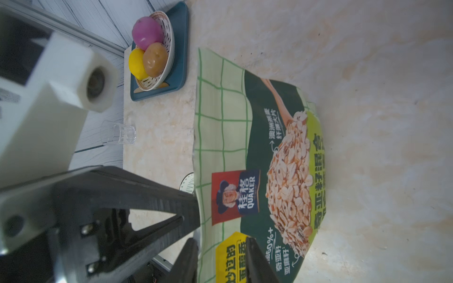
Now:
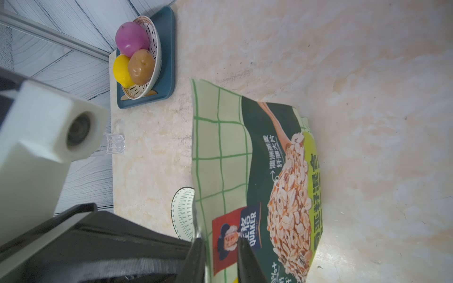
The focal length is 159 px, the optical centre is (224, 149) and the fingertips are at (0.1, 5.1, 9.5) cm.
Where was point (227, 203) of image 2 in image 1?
[227, 163]
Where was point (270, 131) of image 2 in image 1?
[272, 105]
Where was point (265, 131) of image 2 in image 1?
[267, 105]
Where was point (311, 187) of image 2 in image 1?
[313, 165]
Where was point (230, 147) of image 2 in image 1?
[231, 113]
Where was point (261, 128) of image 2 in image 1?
[262, 101]
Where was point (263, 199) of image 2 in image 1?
[263, 167]
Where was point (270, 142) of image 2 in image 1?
[270, 115]
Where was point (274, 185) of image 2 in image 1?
[273, 155]
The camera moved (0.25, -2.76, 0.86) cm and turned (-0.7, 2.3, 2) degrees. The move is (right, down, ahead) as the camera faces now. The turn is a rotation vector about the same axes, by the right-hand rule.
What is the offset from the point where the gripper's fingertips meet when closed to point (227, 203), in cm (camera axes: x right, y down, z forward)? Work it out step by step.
Match in image 1: (227, 163)
Lens distortion: small
With the camera's turn undone = (227, 163) rotated by (0.7, -2.3, -2) degrees = (221, 161)
Disparity in y = 161 - 203 = -42 px
Pixels from centre = 161 - 149 = 12 px
Depth = (focal length · move down - pixels from centre · move ahead) / disparity = (159 · (-2.76) - 12 · 0.86) / (-42) = (-438.84 - 10.32) / (-42) = -449.16 / (-42) = 10.7 cm
Right of the camera ≈ 0.2 cm
Down from the camera ≈ 3.4 cm
Offset = (right, down, depth) - fingertips = (0.2, 3.4, 10.7) - (0.1, 5.1, 9.5) = (0.1, -1.7, 1.2) cm
Between the fingers? no
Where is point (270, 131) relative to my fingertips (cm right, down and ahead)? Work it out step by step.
Match in image 1: (272, 105)
Lens distortion: small
With the camera's turn undone = (272, 105) rotated by (0.7, -2.3, -2) degrees = (264, 102)
Disparity in y = 102 - 131 = -29 px
Pixels from centre = 102 - 149 = -47 px
Depth = (focal length · move down - pixels from centre · move ahead) / disparity = (159 · (-2.76) - (-47) · 0.86) / (-29) = (-438.84 - (-40.42)) / (-29) = -398.42 / (-29) = 13.7 cm
Right of the camera = (x - centre x) · depth / focal length = (270 - 224) · 13.7 / 159 = 4.0 cm
Down from the camera = (y - centre y) · depth / focal length = (131 - 149) · 13.7 / 159 = -1.6 cm
Offset = (right, down, depth) - fingertips = (4.0, -1.6, 13.7) - (0.1, 5.1, 9.5) = (3.9, -6.7, 4.2) cm
Between the fingers? no
